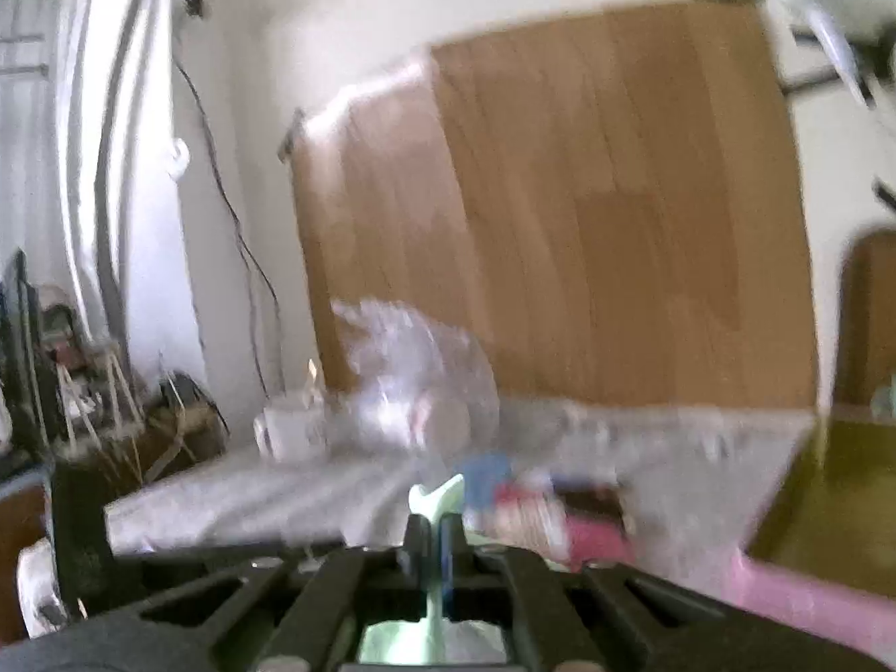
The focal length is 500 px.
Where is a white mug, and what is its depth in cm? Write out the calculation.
Pixel: (291, 426)
Endpoints: (254, 431), (325, 426)
Span in the image = sqrt((325 - 254)**2 + (431 - 426)**2) = 71 px
Real span ~ 9.7 cm
Distance from the camera = focal length * real span / span in the image = 500 * 9.7 / 71 = 68.3 cm
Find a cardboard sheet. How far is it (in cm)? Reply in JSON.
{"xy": [574, 190], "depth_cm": 51.1}
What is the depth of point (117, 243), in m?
0.986
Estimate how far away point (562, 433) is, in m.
0.608
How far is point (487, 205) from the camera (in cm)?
58.0
